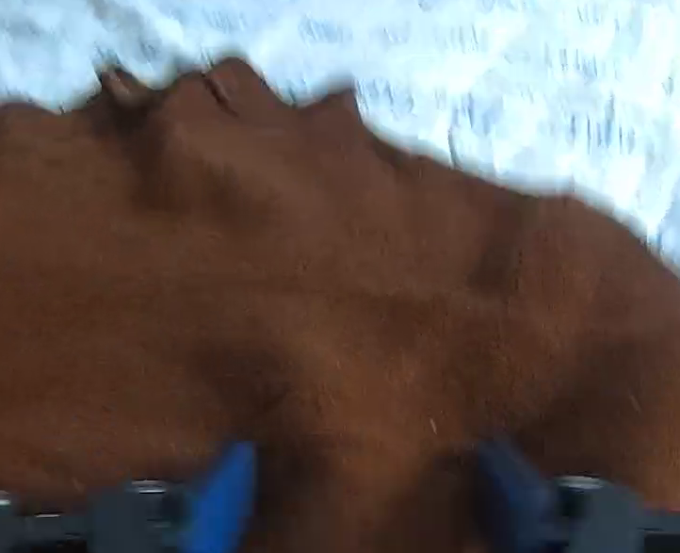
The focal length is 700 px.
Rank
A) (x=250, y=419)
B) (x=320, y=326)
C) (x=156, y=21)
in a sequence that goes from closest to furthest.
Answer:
(x=250, y=419), (x=320, y=326), (x=156, y=21)

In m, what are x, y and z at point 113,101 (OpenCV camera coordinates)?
(-0.109, -0.084, 0.321)

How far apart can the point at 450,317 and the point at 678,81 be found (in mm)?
208

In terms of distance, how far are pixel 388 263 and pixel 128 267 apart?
0.297ft

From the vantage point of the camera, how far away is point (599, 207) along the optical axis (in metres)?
0.23

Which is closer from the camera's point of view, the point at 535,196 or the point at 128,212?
the point at 535,196

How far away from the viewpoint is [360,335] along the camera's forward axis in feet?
0.63

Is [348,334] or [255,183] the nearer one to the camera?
[348,334]

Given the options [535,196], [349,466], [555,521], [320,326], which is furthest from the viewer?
[535,196]

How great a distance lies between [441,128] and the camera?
0.30 meters

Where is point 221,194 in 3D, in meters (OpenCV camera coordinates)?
(-0.045, -0.031, 0.262)

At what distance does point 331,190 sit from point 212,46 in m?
0.19

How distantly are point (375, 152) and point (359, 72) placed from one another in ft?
0.30

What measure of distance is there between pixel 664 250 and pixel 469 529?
0.436ft

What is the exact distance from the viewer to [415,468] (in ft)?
0.47

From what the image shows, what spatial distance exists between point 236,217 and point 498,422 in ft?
0.43

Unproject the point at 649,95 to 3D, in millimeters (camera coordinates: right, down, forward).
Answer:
(143, -85, 299)

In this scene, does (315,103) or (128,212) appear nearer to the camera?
(128,212)

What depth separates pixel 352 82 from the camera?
1.028ft

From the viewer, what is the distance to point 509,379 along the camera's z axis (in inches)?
6.72

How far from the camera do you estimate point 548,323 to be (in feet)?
0.60

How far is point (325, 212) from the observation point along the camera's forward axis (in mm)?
249

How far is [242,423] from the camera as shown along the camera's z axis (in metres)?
0.17
